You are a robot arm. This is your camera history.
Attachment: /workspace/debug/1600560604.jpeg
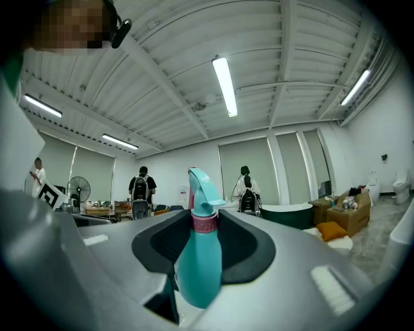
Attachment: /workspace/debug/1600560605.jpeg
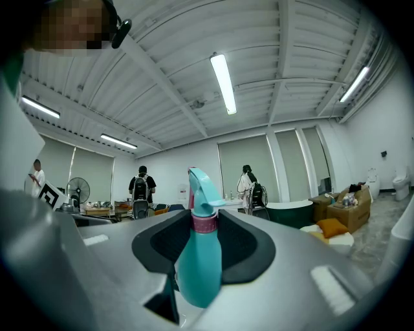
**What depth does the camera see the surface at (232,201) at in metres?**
approx. 2.14 m

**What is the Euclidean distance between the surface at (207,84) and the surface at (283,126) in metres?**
approx. 2.43 m

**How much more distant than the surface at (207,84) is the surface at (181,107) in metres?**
approx. 0.28 m

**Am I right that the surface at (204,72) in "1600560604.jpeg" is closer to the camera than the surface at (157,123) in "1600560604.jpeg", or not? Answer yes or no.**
yes

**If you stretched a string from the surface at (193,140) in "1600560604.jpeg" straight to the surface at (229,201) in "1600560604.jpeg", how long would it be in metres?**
approx. 2.12 m

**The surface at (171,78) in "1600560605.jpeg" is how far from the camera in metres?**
approx. 1.27 m

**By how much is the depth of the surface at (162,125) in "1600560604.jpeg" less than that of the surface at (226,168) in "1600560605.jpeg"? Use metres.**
0.41 m

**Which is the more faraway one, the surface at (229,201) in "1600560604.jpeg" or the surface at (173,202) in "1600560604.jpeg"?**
the surface at (173,202) in "1600560604.jpeg"

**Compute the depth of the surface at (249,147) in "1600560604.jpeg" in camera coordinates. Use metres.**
approx. 2.71 m

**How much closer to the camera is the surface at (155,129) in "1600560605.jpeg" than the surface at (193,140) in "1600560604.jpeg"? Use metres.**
0.57 m

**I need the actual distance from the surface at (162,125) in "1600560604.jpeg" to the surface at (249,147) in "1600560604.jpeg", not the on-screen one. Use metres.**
approx. 2.52 m

